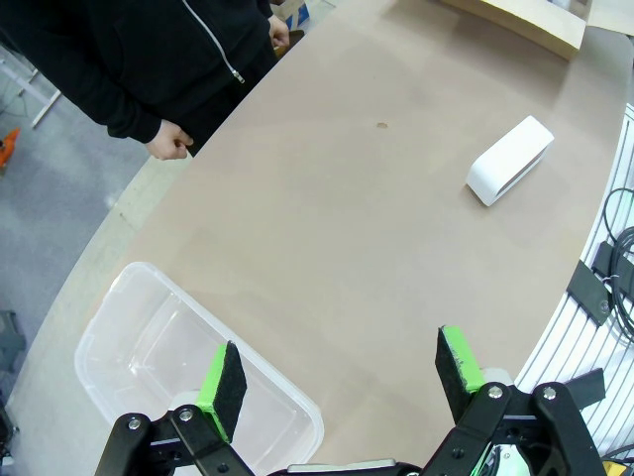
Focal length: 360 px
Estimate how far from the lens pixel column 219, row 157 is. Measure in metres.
0.570 m
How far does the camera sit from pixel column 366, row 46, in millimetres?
577 mm
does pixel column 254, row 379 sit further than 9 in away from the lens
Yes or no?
yes
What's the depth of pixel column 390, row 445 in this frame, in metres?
0.403 m
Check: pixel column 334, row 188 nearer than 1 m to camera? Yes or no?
yes
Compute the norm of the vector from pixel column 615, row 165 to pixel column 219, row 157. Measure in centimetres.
80.4 cm
